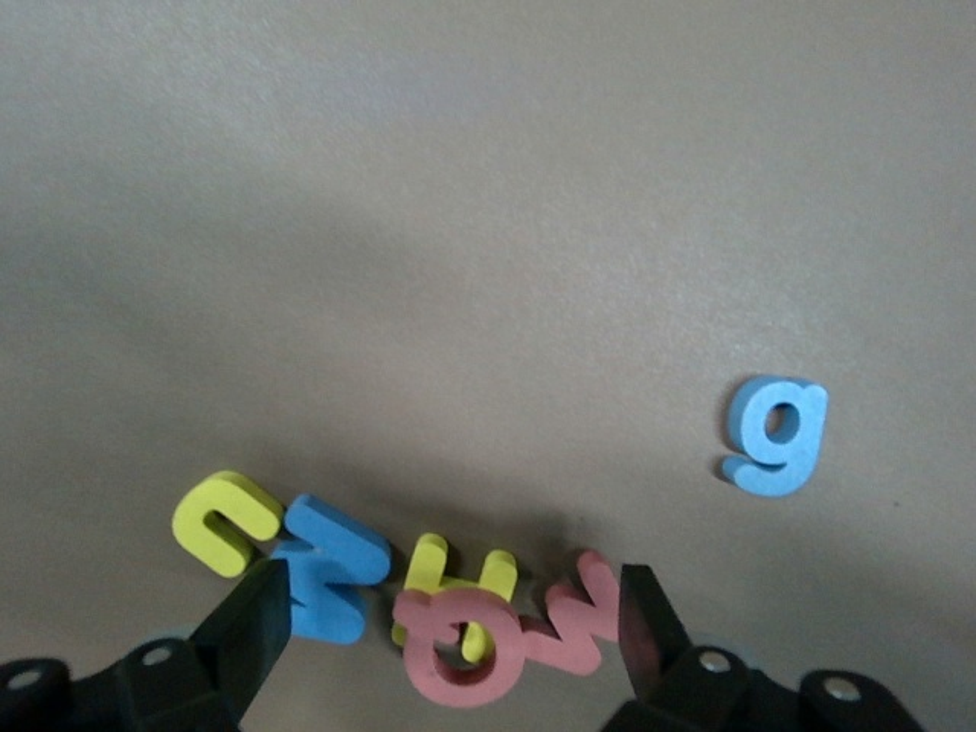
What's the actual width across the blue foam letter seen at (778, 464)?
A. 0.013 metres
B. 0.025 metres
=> B.
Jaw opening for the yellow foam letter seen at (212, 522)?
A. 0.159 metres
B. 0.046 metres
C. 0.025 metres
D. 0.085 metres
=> C.
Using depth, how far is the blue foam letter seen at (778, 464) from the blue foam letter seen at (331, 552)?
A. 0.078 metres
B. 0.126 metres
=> B.
